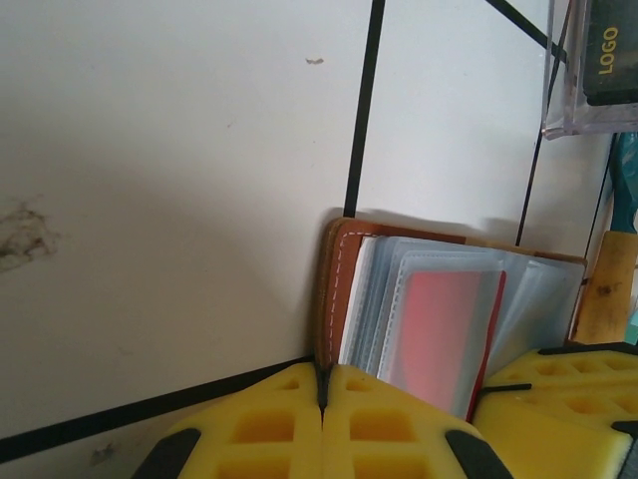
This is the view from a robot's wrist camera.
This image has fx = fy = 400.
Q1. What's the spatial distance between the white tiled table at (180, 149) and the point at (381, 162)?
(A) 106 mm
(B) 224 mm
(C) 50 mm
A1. C

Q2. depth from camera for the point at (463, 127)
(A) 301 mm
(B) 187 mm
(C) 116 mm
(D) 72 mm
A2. C

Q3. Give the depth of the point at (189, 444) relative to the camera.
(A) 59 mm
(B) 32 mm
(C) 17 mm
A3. A

